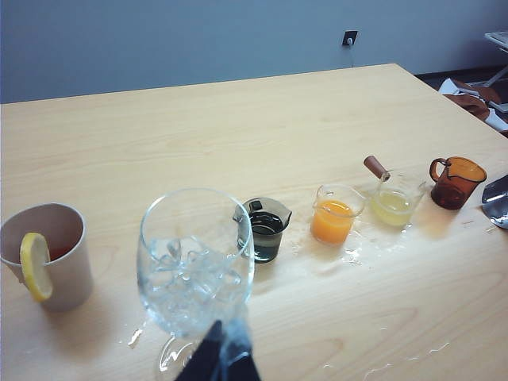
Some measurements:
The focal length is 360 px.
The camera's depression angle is 42°.
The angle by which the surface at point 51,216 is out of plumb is 15°.
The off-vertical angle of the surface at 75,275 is 7°.
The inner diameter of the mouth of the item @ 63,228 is 7 centimeters.
